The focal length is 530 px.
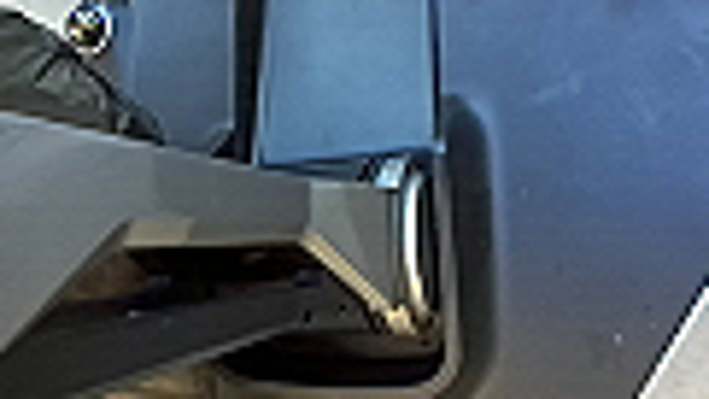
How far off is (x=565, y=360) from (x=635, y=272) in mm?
76

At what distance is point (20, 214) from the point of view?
13.8cm

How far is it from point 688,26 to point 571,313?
214 millimetres

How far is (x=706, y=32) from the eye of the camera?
35.6 centimetres

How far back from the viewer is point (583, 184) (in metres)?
0.368

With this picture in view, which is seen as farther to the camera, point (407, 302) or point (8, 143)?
point (407, 302)

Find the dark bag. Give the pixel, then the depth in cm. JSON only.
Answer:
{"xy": [2, 61], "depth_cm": 32.8}

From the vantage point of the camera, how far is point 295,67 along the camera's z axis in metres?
0.499

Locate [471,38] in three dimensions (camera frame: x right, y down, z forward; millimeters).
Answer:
(92, -126, 415)

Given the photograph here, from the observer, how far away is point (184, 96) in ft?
1.727

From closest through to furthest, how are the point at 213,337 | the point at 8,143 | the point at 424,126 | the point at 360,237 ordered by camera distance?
the point at 8,143
the point at 213,337
the point at 360,237
the point at 424,126

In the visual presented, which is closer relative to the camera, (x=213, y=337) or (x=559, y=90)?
(x=213, y=337)

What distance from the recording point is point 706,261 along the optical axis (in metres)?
0.338

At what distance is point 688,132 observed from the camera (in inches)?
13.92

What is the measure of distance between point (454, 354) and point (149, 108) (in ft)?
1.255

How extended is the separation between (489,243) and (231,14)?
0.330 meters

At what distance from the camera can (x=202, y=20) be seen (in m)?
0.526

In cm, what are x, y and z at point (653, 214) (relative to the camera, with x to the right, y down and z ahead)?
(20.1, 1.0, 35.2)
